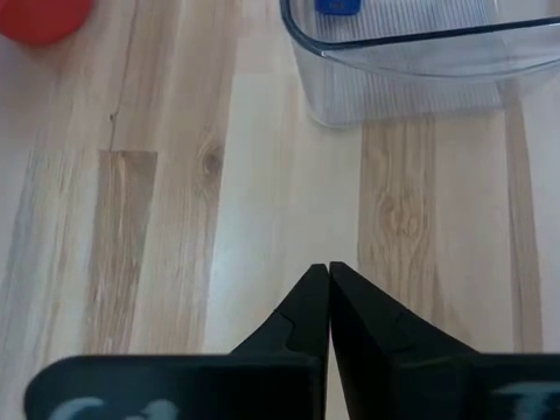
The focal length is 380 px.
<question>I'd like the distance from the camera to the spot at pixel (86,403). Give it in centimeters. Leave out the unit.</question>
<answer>3.7</answer>
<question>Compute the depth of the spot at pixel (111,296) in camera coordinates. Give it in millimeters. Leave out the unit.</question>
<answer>232</answer>
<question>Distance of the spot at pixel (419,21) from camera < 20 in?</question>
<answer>yes</answer>
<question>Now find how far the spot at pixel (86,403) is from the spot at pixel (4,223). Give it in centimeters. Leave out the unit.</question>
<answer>26.4</answer>
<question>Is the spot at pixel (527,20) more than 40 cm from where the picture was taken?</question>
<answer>no</answer>
